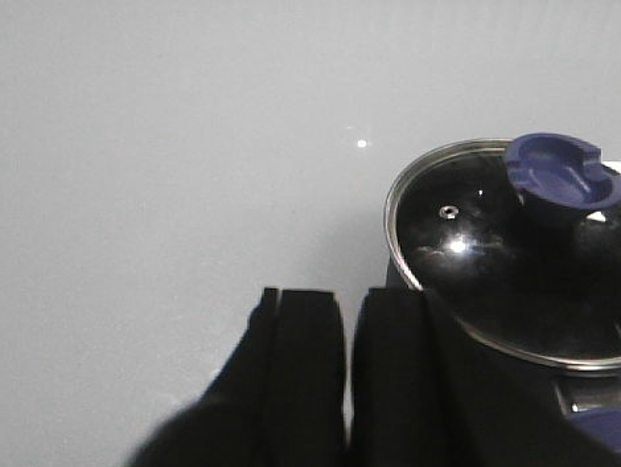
If I'm looking through this camera, how far away is the spot at pixel 426,177?
39.3 centimeters.
As seen in the photo, which lies farther from the camera: the spot at pixel 212,54 or the spot at pixel 155,172?
The spot at pixel 212,54.
what is distance of the spot at pixel 250,134 to the camera
56.2 centimeters.
